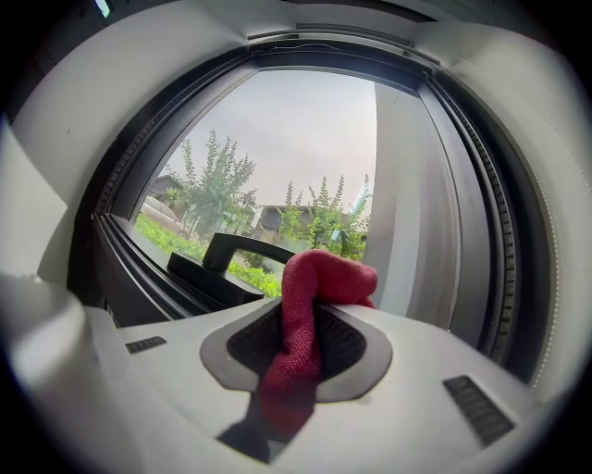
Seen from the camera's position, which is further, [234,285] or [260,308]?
[234,285]

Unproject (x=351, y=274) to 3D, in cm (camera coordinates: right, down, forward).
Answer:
(4.0, 3.2, 10.0)

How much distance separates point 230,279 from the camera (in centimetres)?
12.3

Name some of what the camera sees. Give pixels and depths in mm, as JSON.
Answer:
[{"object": "cloth", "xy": [309, 319], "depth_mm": 88}]

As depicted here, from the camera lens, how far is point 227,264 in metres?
0.13

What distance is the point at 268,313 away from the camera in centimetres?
7.8

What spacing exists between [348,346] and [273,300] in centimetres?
5.8

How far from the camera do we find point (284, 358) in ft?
0.25

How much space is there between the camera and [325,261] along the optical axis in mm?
102

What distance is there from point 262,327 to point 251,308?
0.01 m

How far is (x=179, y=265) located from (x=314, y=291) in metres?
0.14

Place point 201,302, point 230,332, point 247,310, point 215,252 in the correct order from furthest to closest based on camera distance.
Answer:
point 215,252, point 201,302, point 247,310, point 230,332

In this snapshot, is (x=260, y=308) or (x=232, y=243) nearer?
(x=260, y=308)

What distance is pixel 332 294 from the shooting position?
0.10m

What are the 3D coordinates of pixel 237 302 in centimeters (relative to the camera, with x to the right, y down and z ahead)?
(-5.4, 6.1, 11.0)

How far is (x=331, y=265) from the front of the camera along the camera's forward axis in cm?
10.1

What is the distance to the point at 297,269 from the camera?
9.9 cm

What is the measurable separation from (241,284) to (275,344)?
63 millimetres
